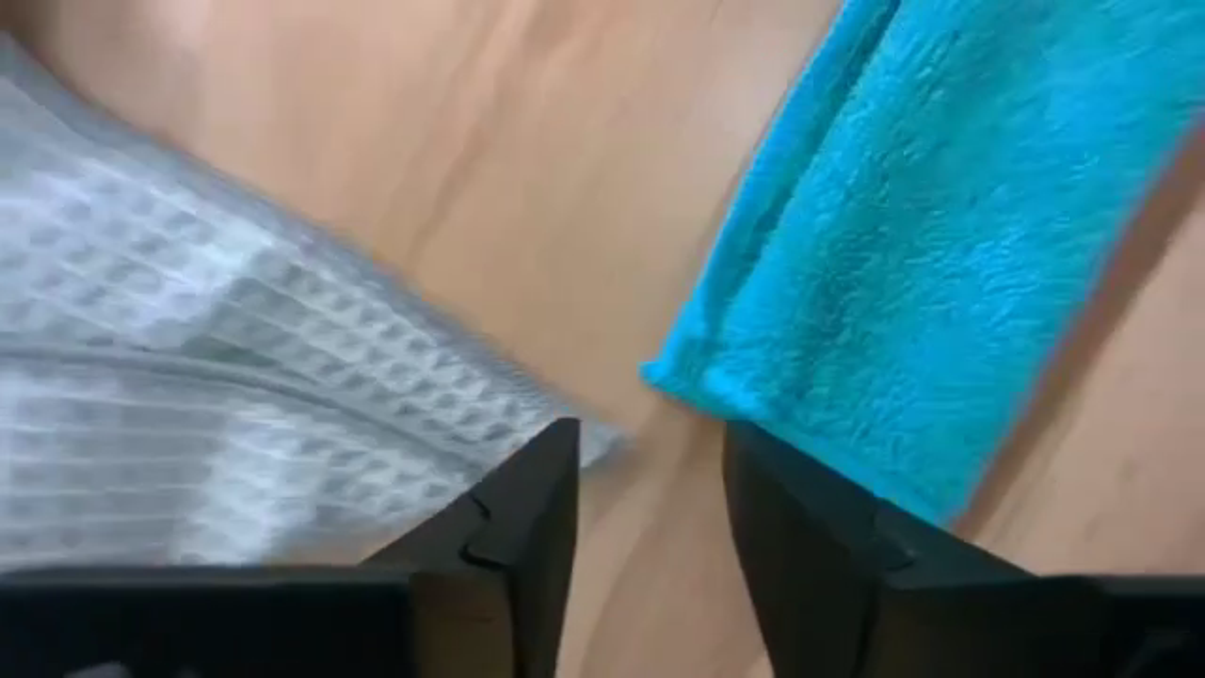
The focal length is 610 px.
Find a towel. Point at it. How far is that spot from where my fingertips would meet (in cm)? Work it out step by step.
Where the fingertips would meet: pixel (663, 452), depth ~ 11.0 cm
Towel: pixel (985, 115), depth ~ 13.6 cm
Ahead = object depth - fingertip depth = 13.6 - 11.0 = 2.6 cm
Right of the fingertips ~ 7.5 cm
Down from the fingertips ~ -7.1 cm
Total distance = sqrt(ahead**2 + right**2 + down**2) = sqrt(2.6**2 + 7.5**2 + (-7.1)**2) = 10.6 cm
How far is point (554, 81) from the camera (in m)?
0.148
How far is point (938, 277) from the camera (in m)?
0.141
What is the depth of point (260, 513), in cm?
14.3
